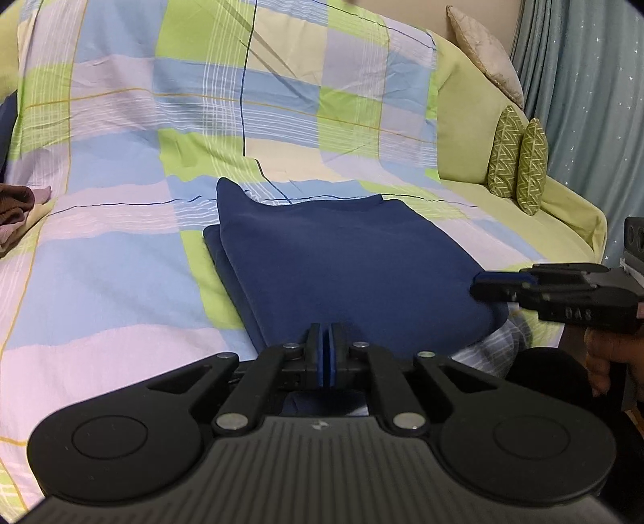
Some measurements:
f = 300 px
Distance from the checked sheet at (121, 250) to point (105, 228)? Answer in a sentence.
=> The straight-line distance between point (105, 228) and the checked sheet at (121, 250) is 5.9 centimetres.
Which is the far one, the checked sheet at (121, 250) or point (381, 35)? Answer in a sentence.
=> Between the checked sheet at (121, 250) and point (381, 35), the greater distance from the camera belongs to point (381, 35).
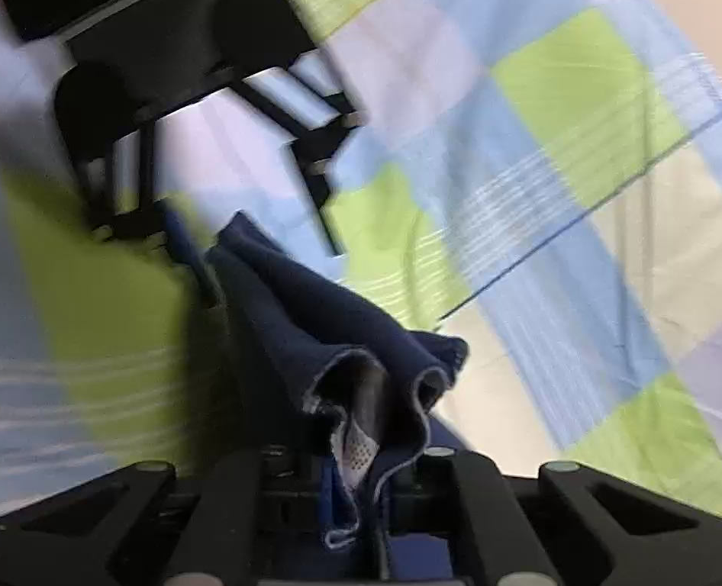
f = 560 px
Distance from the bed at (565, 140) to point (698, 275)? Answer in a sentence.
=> The straight-line distance between point (698, 275) and the bed at (565, 140) is 21.7 centimetres.
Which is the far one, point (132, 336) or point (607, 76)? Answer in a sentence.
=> Between point (132, 336) and point (607, 76), the greater distance from the camera belongs to point (607, 76).
